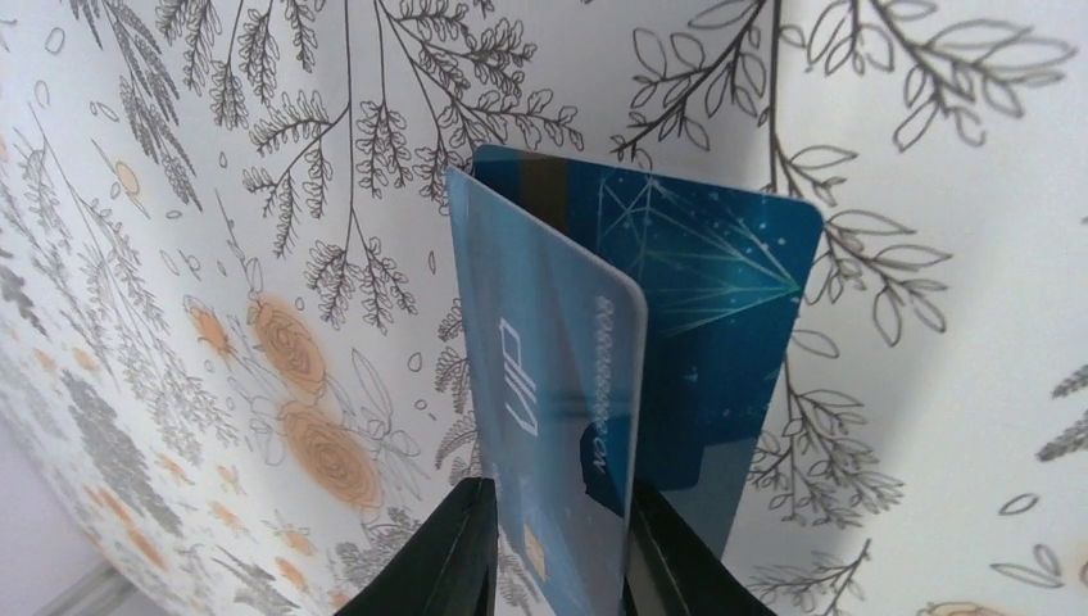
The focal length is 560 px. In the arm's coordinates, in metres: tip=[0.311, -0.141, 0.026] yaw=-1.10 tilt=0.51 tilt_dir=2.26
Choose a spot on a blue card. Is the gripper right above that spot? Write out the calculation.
Blue card: at (553, 307)
Spot straight below the gripper: (564, 496)
Gap right in the image ≈ -0.003 m
Gap up in the image ≈ 0.036 m
Image right, in the arm's axes = (cos(yaw), sin(yaw)) = (cos(-1.10), sin(-1.10)) = (0.454, -0.891)
Image up, in the arm's axes = (-sin(yaw), cos(yaw)) = (0.891, 0.454)
Move = gap right × image right + gap up × image up = -0.003 × (0.454, -0.891) + 0.036 × (0.891, 0.454) = (0.031, 0.019) m
Goal = tip + move = (0.311, -0.141) + (0.031, 0.019) = (0.342, -0.122) m
Distance to move = √(0.031² + 0.019²) = 0.036 m
Lined up (within 0.02 m)? 0.036 ≥ 0.02, so no
